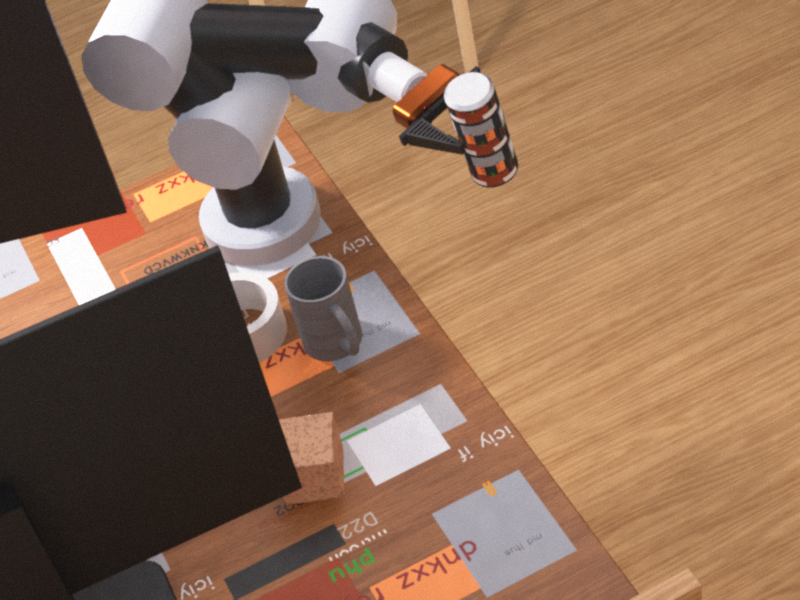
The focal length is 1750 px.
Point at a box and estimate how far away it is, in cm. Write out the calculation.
Pixel: (315, 457)
Opposite edges: (309, 415), (315, 500)
Size in pixels = √((315 - 309)² + (500 - 415)²) = 85 px
True size ≈ 8.5 cm
Distance from the camera = focal length × true size / size in pixels = 1750 × 8.5 / 85 = 175.0 cm
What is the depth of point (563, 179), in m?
3.232
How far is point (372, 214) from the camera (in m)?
3.254
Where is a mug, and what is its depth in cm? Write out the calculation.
Pixel: (323, 308)
Opposite edges: (309, 258), (337, 359)
Size in pixels = √((337 - 309)² + (359 - 258)²) = 105 px
True size ≈ 11.2 cm
Distance from the camera = focal length × true size / size in pixels = 1750 × 11.2 / 105 = 186.7 cm
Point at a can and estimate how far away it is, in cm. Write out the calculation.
Pixel: (481, 129)
Opposite edges: (458, 138), (505, 122)
Size in pixels = √((505 - 458)² + (138 - 122)²) = 50 px
True size ≈ 5.1 cm
Distance from the camera = focal length × true size / size in pixels = 1750 × 5.1 / 50 = 178.5 cm
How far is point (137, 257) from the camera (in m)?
2.056
